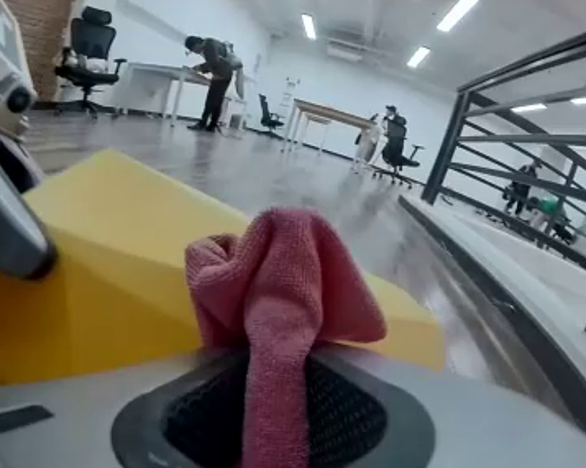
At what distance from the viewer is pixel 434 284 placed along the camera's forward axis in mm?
670

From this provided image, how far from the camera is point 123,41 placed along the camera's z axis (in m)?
2.194

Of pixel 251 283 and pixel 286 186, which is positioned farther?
pixel 286 186

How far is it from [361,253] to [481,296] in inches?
16.57

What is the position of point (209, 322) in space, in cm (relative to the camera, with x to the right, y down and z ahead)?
(-3.4, 3.7, 9.8)

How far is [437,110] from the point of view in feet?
16.268

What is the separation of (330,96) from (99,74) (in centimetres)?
479.9

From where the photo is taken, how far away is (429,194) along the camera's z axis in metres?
1.690

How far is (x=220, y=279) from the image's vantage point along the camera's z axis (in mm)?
93

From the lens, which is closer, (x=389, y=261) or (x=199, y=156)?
(x=389, y=261)

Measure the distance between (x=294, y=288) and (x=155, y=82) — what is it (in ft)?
13.990

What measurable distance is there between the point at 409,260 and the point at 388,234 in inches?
8.97

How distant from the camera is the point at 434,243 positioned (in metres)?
1.090

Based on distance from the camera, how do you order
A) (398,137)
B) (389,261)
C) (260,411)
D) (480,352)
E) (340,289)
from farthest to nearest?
(398,137)
(389,261)
(480,352)
(340,289)
(260,411)

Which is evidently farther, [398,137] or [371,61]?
[371,61]

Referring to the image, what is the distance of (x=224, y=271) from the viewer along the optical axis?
0.307 ft

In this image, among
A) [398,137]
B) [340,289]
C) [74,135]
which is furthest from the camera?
[398,137]

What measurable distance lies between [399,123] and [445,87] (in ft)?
8.747

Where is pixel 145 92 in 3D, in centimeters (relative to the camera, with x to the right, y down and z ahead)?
(-216.6, -206.5, 295.1)

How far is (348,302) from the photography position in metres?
0.101

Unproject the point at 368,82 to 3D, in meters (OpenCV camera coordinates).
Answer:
(1.800, -3.485, 5.070)

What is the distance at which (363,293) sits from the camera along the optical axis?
10.1cm

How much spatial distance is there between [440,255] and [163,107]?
4.263 metres
